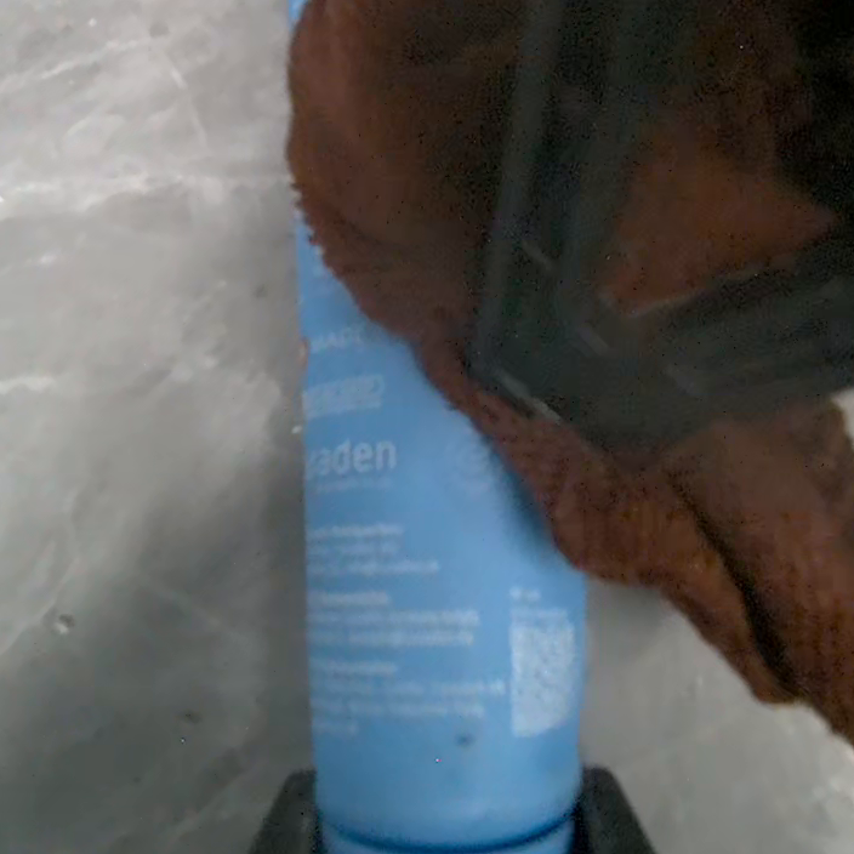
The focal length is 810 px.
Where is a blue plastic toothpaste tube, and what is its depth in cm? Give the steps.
Location: (442, 581)
Edges: (308, 653), (584, 648)
Size in pixels = √((584 − 308)² + (653 − 648)²) = 276 px
True size ≈ 3.2 cm
Depth = focal length × true size / size in pixels = 810 × 3.2 / 276 = 9.4 cm
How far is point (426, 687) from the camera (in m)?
0.087
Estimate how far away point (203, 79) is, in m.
0.125
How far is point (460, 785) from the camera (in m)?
0.085
